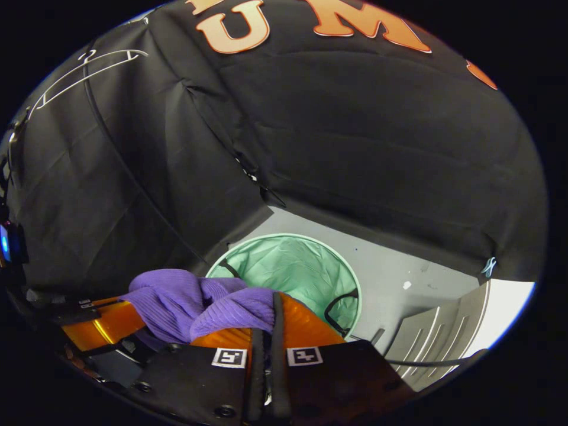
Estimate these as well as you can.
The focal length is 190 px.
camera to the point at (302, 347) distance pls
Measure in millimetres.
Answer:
70 millimetres
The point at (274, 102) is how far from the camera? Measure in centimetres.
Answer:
65.3 centimetres
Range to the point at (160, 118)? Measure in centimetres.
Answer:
64.1 centimetres
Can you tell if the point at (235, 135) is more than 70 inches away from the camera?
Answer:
No
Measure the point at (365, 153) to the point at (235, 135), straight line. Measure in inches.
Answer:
26.0 inches
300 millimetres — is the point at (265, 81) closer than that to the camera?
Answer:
No
